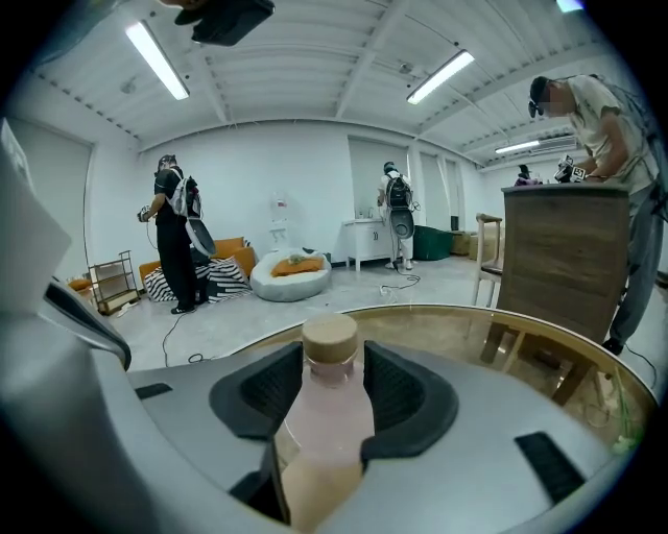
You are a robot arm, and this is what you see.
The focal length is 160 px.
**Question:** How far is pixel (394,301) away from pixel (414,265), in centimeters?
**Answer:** 147.6 centimeters

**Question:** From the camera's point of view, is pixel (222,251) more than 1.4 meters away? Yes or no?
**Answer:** yes

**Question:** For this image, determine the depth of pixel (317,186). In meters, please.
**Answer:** 2.444 meters

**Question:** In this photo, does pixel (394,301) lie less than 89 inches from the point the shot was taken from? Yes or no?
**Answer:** yes

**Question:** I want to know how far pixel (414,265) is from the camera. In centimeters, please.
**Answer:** 243.6 centimeters

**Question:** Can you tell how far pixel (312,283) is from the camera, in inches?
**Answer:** 58.4 inches

